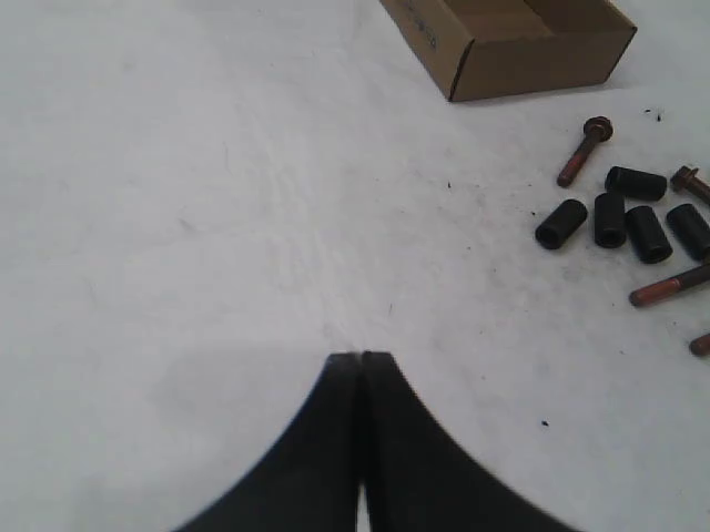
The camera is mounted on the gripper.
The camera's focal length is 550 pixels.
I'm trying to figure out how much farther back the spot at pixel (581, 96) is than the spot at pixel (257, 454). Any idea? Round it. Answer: ~0.20 m
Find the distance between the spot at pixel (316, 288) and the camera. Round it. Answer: ~0.28 m
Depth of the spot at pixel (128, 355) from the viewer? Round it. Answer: ~0.25 m
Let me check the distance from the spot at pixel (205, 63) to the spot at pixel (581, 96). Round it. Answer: ~0.28 m
